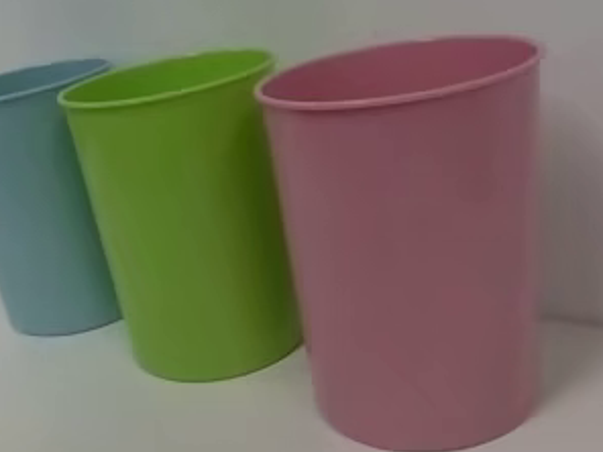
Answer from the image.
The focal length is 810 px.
The real-world length of the pink bin comes to approximately 26.5 centimetres.
From the look of it, the pink bin is 42.2 centimetres from the camera.
The span of the pink bin from edge to edge is 14.1 centimetres.
